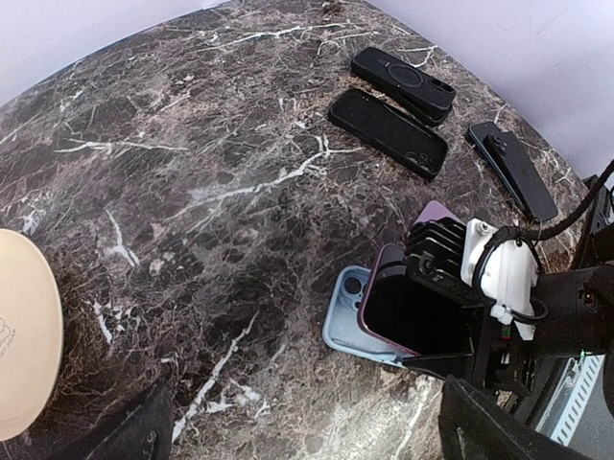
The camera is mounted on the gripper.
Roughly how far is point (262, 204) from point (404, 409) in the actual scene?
23.1 centimeters.
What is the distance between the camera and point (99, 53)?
39.0 centimeters.
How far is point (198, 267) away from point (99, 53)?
39.2 centimeters.
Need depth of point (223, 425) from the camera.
22.3 centimeters.
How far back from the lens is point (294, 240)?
30.4 centimeters.
